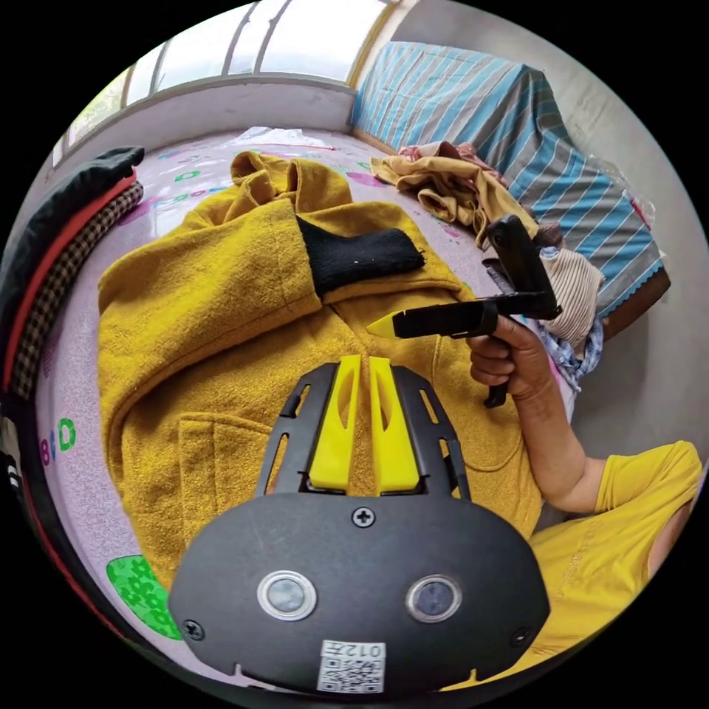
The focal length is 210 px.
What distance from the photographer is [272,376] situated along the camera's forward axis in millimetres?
186

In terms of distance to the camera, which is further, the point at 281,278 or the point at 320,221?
the point at 320,221

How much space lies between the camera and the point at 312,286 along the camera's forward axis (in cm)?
19.3

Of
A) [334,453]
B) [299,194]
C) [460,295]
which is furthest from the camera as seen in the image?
[460,295]

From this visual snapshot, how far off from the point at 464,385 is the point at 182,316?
0.33 m

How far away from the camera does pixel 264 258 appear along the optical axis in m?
0.18

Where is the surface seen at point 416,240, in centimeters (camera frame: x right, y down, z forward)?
(10.9, -22.3, 34.0)

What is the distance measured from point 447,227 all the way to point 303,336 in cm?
61.0

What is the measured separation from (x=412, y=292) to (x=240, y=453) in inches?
11.83

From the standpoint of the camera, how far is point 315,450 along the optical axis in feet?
0.23

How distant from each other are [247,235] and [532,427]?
422 mm

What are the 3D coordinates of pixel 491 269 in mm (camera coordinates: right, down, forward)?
(380, -260, 486)

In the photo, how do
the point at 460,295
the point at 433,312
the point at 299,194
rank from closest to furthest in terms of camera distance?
the point at 433,312
the point at 299,194
the point at 460,295

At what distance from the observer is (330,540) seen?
0.04m

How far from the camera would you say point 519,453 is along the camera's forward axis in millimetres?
234

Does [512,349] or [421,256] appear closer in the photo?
[512,349]

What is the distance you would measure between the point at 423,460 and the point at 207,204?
42.0 cm

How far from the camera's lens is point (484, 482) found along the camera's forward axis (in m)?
0.20

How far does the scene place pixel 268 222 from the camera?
18.9cm

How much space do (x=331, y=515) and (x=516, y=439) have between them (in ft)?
1.06

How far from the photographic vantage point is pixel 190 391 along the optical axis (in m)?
0.15

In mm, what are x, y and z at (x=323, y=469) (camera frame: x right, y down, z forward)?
(-12, 38, 65)

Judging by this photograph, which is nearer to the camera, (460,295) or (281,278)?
(281,278)
